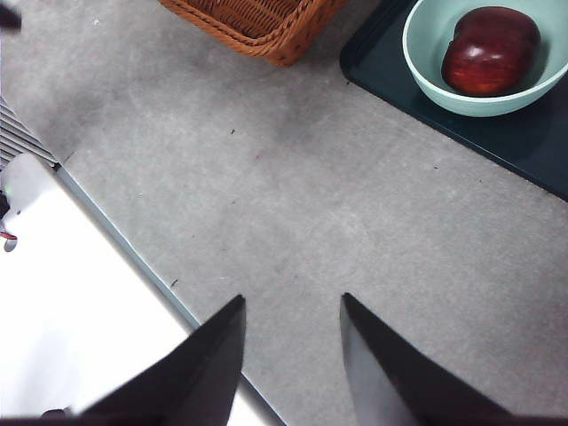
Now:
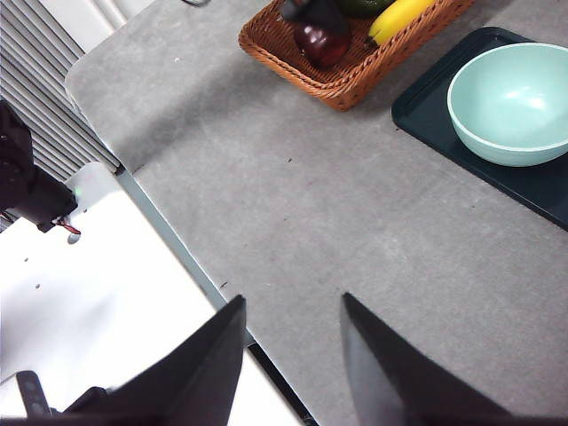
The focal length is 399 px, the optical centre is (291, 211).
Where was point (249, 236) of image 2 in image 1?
[197, 225]
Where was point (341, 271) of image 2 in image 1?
[298, 255]
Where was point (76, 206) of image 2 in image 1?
[9, 207]
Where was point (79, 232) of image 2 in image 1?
[15, 238]
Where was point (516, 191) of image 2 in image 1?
[482, 145]
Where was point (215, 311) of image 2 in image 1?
[168, 313]
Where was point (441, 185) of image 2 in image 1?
[400, 146]
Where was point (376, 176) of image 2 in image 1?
[329, 141]
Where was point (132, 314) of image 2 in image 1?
[81, 325]
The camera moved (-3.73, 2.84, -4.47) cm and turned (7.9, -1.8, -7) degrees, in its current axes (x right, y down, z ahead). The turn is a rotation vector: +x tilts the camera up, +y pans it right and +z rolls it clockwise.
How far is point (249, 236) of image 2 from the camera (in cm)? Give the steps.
Same point in image 1: (197, 225)
Lens distortion: small
With the camera's turn undone = (197, 225) rotated by (-7.9, 1.8, 7) degrees = (205, 269)
Shift in x = 205 − 249 = -44 px
Pixels from centre = 205 − 291 = -86 px
Depth = (focal length × move right − pixels from centre × move ahead) / shift = (399 × (-3.73) − (-86) × (-4.47)) / (-44) = (-1488.27 − 384.42) / (-44) = -1872.69 / (-44) = 42.6 cm
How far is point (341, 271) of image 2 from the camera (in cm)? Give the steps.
Same point in image 1: (298, 255)
Lens distortion: small
With the camera's turn undone = (298, 255) rotated by (-7.9, 1.8, 7) degrees = (302, 313)
Shift in y = 313 − 271 = 42 px
Pixels from centre = 313 − 211 = 102 px
Depth = (focal length × move down − pixels from centre × move ahead) / shift = (399 × 2.84 − 102 × (-4.47)) / 42 = (1133.16 − (-455.94)) / 42 = 1589.1 / 42 = 37.8 cm
